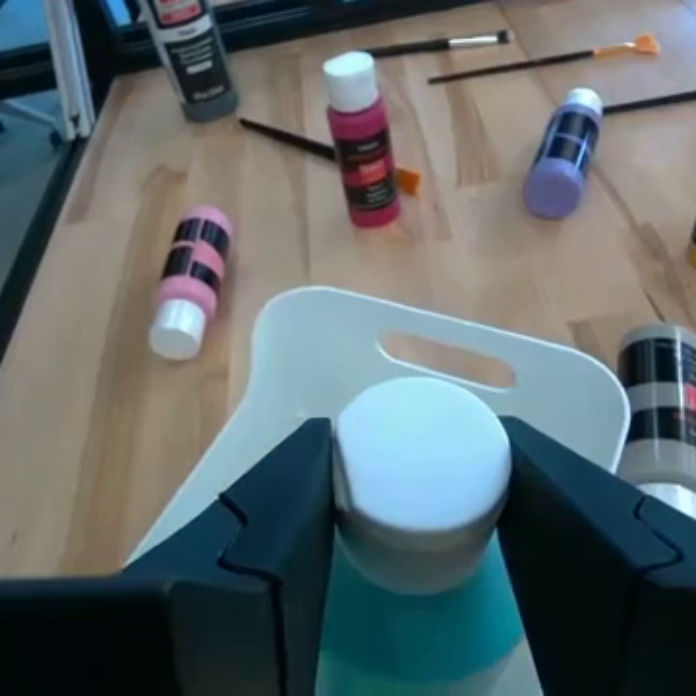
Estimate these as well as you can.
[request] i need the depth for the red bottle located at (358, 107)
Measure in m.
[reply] 0.338 m
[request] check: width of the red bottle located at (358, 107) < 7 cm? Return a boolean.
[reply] true
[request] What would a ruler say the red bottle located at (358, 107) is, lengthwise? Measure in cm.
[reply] 10.0 cm
